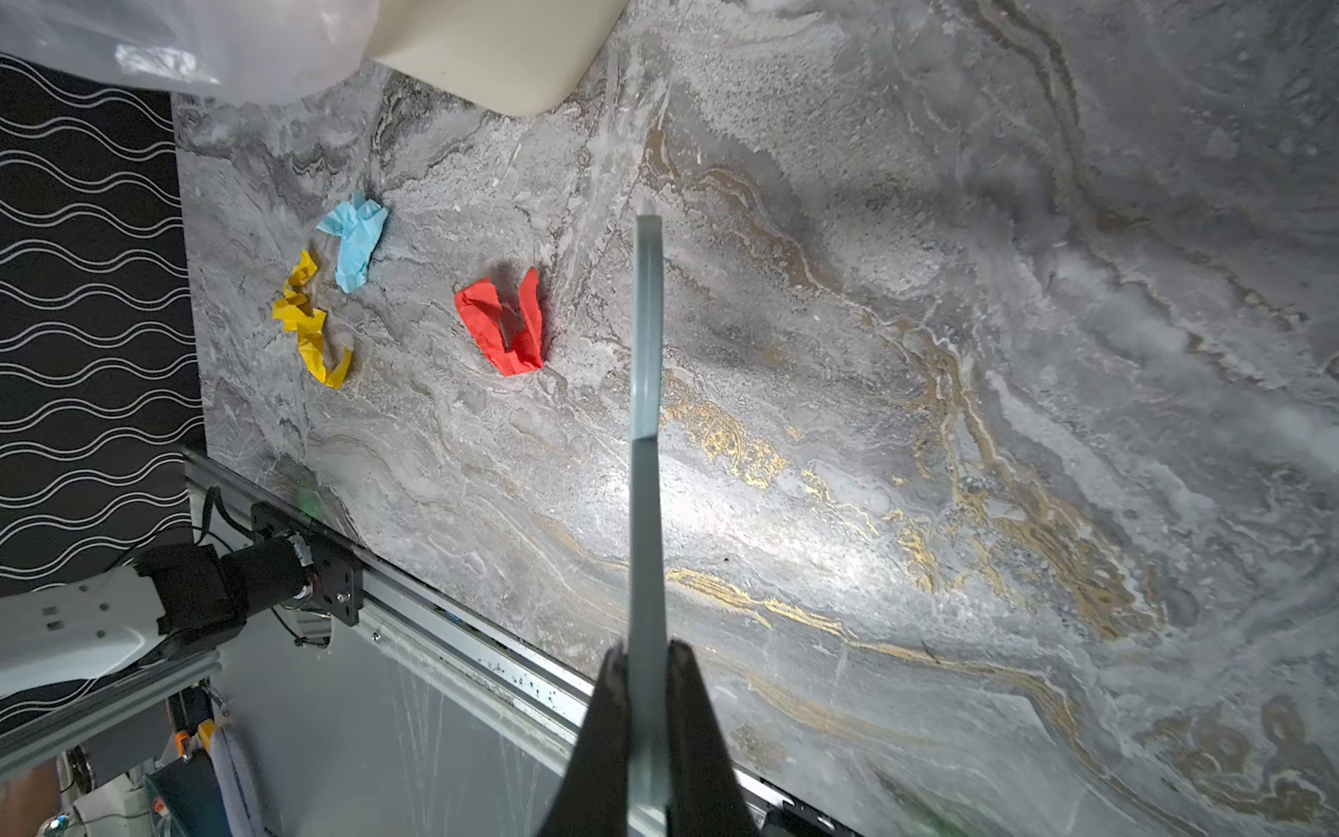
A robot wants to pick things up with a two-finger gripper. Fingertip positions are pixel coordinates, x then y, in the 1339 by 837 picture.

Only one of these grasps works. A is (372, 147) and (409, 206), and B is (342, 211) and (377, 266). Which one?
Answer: B

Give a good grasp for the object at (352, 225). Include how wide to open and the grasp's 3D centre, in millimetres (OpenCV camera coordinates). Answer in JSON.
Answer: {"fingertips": [[335, 202], [384, 277]], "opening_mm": 84, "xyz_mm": [-236, -131, 388]}

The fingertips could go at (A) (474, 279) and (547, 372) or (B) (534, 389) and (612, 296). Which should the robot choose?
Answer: A

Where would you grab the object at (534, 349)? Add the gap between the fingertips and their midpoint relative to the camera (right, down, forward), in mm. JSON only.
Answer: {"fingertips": [[499, 257], [524, 395]], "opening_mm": 89, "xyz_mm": [-91, -52, 323]}

